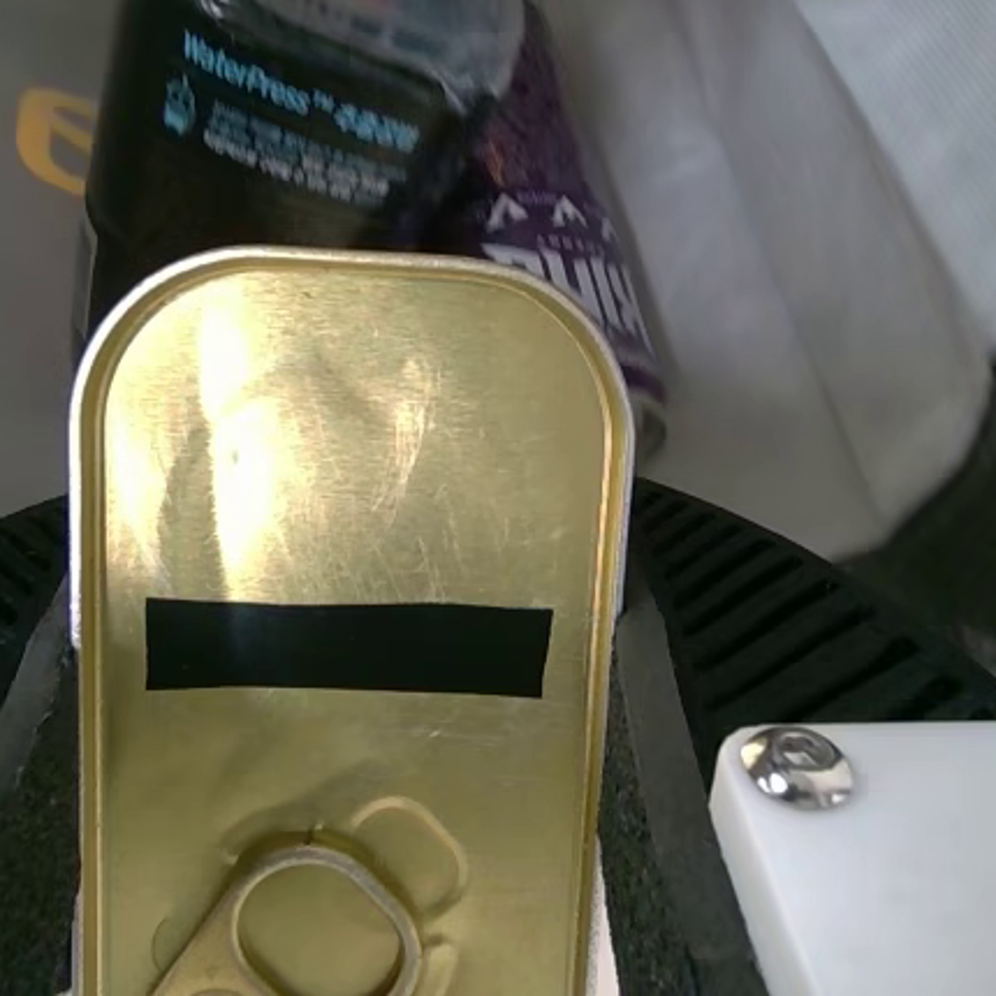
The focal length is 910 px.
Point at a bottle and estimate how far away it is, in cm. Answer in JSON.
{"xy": [318, 35], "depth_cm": 13.8}
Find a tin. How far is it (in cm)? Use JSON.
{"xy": [348, 496], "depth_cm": 9.3}
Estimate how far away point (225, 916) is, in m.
0.09
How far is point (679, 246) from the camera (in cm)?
21.2
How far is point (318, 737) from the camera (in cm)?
9.4
